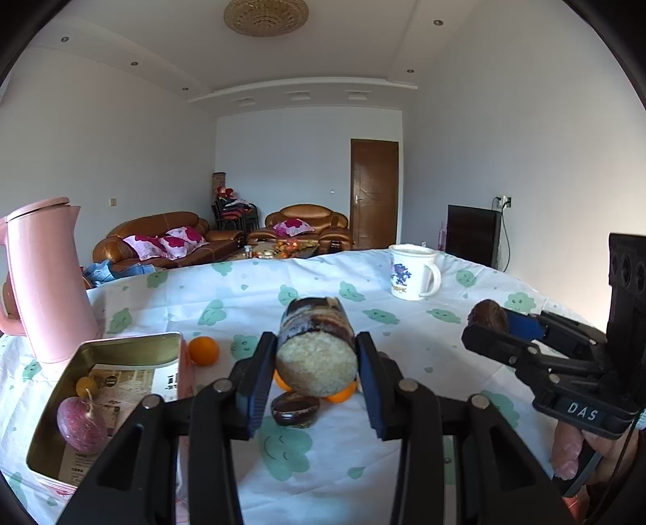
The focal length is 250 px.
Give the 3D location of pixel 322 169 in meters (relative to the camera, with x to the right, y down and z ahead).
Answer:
(0.116, -1.910, 4.146)

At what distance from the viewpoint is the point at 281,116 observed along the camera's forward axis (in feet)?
12.85

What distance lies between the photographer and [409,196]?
150.48 inches

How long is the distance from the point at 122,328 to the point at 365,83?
4077 millimetres

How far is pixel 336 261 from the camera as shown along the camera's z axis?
1.750 ft

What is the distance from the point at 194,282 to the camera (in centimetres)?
41.6

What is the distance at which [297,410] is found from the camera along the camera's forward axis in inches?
6.99

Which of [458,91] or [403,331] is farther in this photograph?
[458,91]

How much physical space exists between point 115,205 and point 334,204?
137.58 inches

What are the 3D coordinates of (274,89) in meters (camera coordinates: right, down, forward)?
(-0.665, -2.981, 3.083)

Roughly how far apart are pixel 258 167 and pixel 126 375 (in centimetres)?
461.0

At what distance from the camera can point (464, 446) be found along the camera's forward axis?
0.174 ft

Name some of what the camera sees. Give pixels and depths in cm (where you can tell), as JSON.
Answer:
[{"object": "white printed mug", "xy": [412, 272], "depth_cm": 44.1}, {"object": "purple passion fruit", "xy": [80, 424]}, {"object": "tabletop", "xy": [403, 343], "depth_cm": 31.5}, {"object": "small yellow fruit", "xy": [86, 385]}, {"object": "pink-sided metal tin", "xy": [121, 351], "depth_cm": 21.8}, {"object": "pink kettle", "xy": [44, 278]}]

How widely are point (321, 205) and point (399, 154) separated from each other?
5.832ft

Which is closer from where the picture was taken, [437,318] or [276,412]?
[276,412]

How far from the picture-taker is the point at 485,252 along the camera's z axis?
4.399 ft

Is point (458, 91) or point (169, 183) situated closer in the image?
point (458, 91)

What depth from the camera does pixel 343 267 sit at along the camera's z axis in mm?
527
